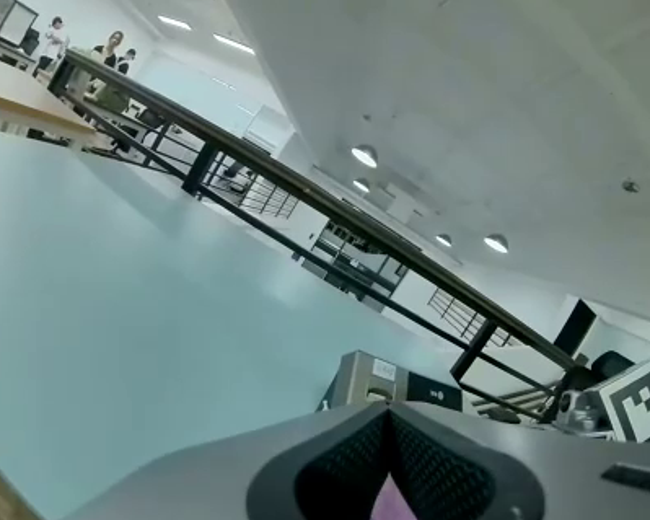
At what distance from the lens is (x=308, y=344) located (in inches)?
16.61

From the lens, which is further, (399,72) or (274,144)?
(274,144)

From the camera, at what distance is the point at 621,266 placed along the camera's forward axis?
2.05m

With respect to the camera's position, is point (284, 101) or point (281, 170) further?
point (284, 101)

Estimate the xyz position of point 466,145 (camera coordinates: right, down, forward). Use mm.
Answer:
(2170, -1901, 3339)

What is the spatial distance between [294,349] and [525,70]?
3.40 m

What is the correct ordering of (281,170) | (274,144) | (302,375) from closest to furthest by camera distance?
(302,375)
(281,170)
(274,144)

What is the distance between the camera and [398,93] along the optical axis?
337.9 centimetres

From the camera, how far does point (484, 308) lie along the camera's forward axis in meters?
0.88

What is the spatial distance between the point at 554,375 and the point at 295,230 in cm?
701.9

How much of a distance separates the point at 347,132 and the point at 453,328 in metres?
5.22

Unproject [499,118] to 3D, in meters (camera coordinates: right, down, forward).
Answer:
(2.194, -1.980, 2.513)

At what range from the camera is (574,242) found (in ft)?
9.09

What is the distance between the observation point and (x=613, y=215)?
1.91 meters

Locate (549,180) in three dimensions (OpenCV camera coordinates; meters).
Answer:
(3.119, -1.242, 2.519)

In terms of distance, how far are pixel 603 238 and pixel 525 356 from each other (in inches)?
90.32

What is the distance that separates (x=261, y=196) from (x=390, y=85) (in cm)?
362.7

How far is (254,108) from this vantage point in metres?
5.24

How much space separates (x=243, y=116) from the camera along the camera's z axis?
5.19 metres

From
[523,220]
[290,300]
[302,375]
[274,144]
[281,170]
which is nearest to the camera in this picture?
[302,375]

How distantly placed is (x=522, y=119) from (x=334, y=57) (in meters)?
2.71

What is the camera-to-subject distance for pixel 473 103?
2.65 meters

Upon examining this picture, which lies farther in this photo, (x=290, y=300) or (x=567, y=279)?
(x=567, y=279)
